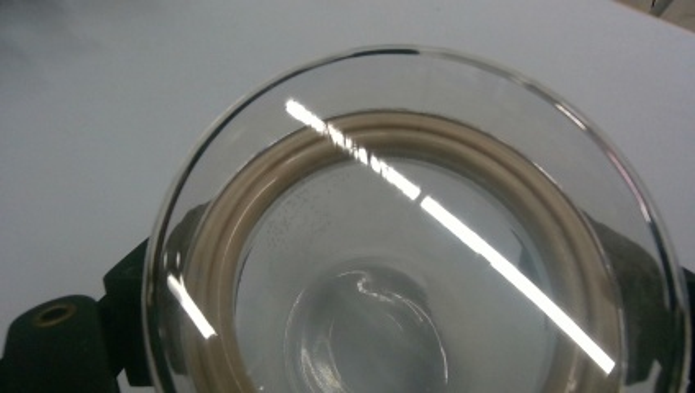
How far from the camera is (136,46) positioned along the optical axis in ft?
0.85

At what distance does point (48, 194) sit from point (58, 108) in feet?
0.22

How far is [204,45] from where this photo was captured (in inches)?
10.40

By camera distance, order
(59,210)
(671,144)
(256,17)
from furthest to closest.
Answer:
(256,17) > (671,144) > (59,210)

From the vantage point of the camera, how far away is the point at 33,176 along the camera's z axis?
199 millimetres

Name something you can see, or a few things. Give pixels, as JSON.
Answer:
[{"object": "round clear glass lid", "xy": [410, 246]}]

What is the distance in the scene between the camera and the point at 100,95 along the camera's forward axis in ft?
0.77

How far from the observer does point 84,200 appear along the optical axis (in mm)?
193

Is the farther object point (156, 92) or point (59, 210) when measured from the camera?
point (156, 92)

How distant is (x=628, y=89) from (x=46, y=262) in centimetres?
37.7

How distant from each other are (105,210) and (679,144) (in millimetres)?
348

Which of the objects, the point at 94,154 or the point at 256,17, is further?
the point at 256,17

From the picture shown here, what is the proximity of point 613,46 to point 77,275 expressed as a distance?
1.292ft

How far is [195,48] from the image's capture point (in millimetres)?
262

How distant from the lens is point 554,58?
0.889ft

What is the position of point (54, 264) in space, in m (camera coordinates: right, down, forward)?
(-0.143, 0.034, 0.173)

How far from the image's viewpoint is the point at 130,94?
235mm

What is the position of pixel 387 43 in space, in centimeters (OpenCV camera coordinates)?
(3.1, -11.7, 27.2)
